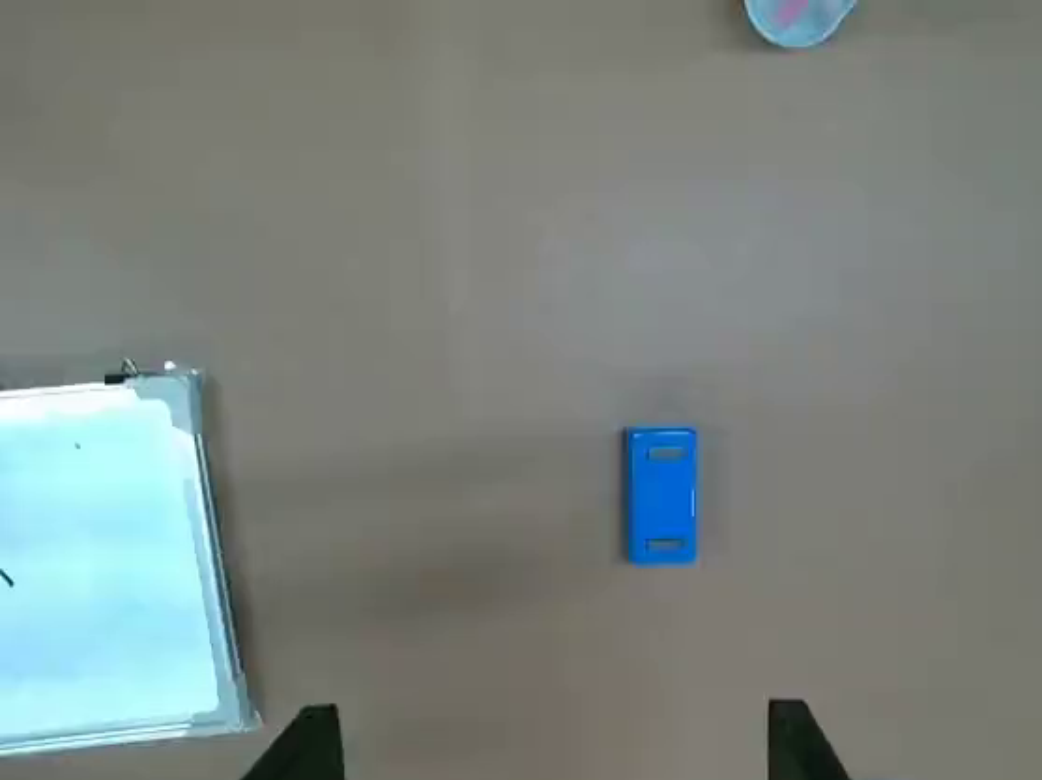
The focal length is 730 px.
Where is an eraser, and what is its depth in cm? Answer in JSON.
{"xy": [659, 494], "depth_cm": 56.9}
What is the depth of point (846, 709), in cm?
63.2
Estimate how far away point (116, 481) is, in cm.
56.6
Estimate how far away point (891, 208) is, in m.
0.57
